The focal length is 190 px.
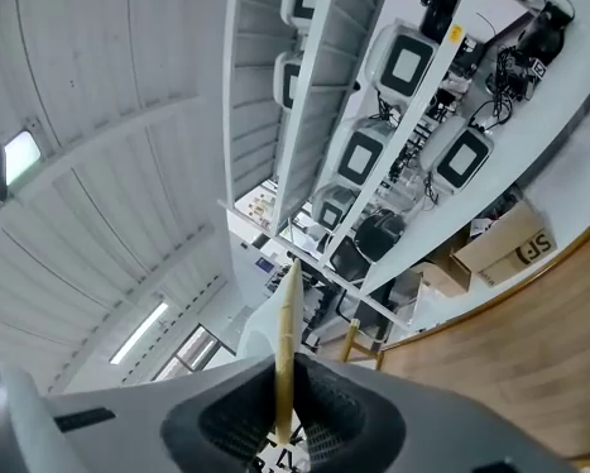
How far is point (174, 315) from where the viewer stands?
3348 millimetres

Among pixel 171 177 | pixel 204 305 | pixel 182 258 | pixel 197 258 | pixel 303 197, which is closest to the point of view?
pixel 303 197

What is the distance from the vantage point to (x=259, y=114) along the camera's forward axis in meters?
1.20

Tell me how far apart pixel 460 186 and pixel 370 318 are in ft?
3.85

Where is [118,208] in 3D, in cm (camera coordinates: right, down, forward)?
(-173.9, -34.2, 149.5)

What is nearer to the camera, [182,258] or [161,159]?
[161,159]

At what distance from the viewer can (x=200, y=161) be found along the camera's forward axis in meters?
2.19

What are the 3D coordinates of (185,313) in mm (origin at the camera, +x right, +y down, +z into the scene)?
(-2443, 1639, 3641)

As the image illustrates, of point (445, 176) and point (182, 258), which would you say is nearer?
point (445, 176)

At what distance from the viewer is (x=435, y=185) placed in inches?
31.09

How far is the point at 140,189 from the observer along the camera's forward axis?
5.441ft

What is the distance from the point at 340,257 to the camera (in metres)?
1.84

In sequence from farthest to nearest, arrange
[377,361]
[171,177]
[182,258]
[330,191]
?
1. [182,258]
2. [171,177]
3. [330,191]
4. [377,361]

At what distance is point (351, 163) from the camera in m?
0.89

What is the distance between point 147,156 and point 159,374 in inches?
161.50

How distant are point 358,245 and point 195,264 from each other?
9.853 ft

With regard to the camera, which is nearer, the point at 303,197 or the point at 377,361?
the point at 377,361

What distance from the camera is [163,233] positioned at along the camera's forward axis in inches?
88.10

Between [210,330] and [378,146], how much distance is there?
4.25 metres

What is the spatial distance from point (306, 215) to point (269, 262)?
2234 millimetres

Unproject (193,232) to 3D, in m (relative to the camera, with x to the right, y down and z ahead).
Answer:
(-1.585, -0.100, 2.808)

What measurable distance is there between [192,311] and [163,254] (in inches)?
77.30

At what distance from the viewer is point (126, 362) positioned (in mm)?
2347
